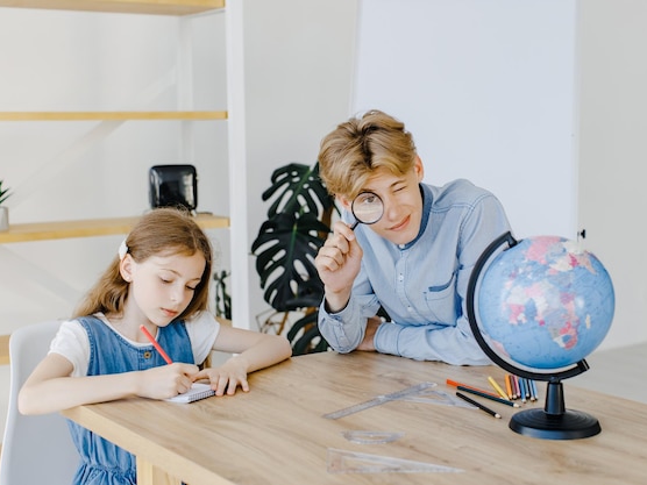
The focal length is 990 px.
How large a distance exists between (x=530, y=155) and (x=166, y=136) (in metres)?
1.49

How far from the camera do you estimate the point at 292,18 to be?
13.8ft

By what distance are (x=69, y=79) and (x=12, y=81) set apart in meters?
0.21

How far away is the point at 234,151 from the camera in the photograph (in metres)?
3.27

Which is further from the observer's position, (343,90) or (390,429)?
(343,90)

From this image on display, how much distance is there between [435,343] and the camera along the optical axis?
2.04 meters

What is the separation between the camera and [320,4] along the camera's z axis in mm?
4274

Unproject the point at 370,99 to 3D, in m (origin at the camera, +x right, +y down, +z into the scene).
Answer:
(0.16, -0.49, 3.37)

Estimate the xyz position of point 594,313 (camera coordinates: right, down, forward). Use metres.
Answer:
(0.41, 0.11, 1.48)

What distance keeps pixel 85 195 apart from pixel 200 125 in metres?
0.60

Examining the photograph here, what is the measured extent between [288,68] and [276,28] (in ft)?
0.56

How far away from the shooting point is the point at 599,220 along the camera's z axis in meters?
5.42

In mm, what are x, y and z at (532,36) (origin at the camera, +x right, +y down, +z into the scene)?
(595, -587, 2813)

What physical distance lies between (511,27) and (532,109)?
265mm

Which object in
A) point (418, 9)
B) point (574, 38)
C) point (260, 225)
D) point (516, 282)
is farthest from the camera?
point (260, 225)

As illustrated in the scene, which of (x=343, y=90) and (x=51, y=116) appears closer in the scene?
(x=51, y=116)

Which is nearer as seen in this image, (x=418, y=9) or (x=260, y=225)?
(x=418, y=9)

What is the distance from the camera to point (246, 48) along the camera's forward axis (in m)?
4.13

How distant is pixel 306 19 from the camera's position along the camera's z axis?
167 inches

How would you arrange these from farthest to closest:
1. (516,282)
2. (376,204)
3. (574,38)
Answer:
(574,38) → (376,204) → (516,282)

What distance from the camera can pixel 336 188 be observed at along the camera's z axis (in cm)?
203

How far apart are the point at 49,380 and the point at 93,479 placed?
0.26 m

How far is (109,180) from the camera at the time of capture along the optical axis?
360 centimetres
